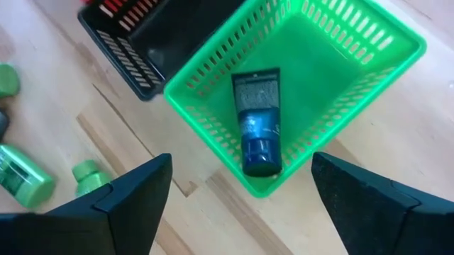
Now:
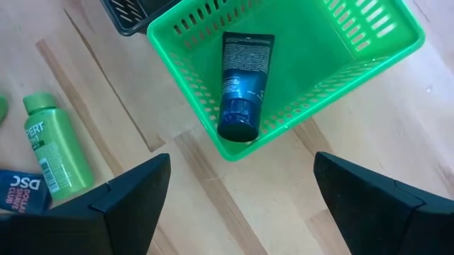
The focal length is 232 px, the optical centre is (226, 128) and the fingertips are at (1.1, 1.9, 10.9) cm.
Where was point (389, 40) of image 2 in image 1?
[391, 51]
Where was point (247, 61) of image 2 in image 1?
[258, 99]
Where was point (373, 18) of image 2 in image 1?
[370, 34]
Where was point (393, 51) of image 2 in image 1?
[398, 60]
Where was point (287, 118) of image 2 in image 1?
[308, 146]
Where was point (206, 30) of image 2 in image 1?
[215, 77]
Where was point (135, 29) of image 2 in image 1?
[153, 93]
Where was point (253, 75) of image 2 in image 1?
[266, 112]
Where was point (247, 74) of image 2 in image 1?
[260, 112]
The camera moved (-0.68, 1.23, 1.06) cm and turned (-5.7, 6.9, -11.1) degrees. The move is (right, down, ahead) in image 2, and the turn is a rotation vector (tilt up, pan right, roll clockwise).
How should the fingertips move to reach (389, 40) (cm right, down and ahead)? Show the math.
In image 1: (391, 51)
Lens distortion: small
Corrected for the turn = (391, 51) rotated by (5.7, -6.9, 11.1) degrees = (369, 61)
Parallax in y = 61 - 40 = 21 px
Pixels from centre = 61 - 128 = -67 px
Depth = (focal length × move down - pixels from centre × move ahead) / parallax = (232 × 1.23 - (-67) × 1.06) / 21 = (285.36 - (-71.02)) / 21 = 356.38 / 21 = 17.0 cm
Right of the camera ≈ 12.1 cm
Down from the camera ≈ -6.5 cm
Offset = (right, down, depth) - fingertips = (12.1, -6.5, 17.0) - (1.1, 1.9, 10.9) = (11.0, -8.4, 6.1) cm
Between the fingers? no
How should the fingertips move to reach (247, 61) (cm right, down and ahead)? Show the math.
In image 1: (258, 99)
Lens distortion: small
Corrected for the turn = (258, 99) rotated by (5.7, -6.9, 11.1) degrees = (238, 80)
Parallax in y = 80 - 61 = 19 px
Pixels from centre = 80 - 128 = -48 px
Depth = (focal length × move down - pixels from centre × move ahead) / parallax = (232 × 1.23 - (-48) × 1.06) / 19 = (285.36 - (-50.88)) / 19 = 336.24 / 19 = 17.7 cm
Right of the camera = (x - centre x) × depth / focal length = (247 - 226) × 17.7 / 232 = 1.6 cm
Down from the camera = (y - centre y) × depth / focal length = (61 - 128) × 17.7 / 232 = -5.1 cm
Offset = (right, down, depth) - fingertips = (1.6, -5.1, 17.7) - (1.1, 1.9, 10.9) = (0.5, -7.0, 6.8) cm
Between the fingers? no
